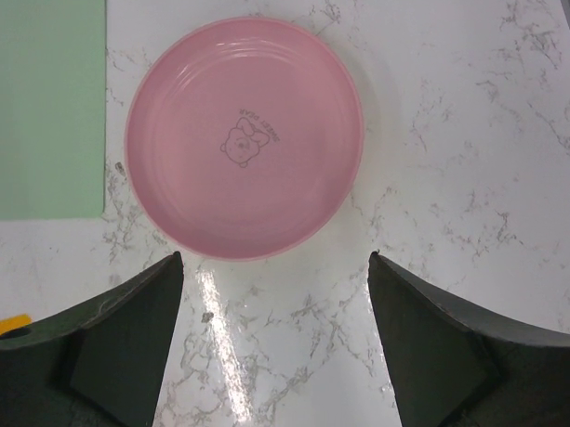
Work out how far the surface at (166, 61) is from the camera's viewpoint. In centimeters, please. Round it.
Somewhere near 30 centimeters.

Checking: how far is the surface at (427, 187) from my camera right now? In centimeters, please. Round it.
Approximately 30 centimeters.

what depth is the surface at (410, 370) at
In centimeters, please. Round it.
Around 10 centimeters.

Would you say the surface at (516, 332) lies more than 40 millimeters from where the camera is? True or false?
true

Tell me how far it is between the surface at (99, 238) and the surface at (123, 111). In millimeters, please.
~122 millimeters

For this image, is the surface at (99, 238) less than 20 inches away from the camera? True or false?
true

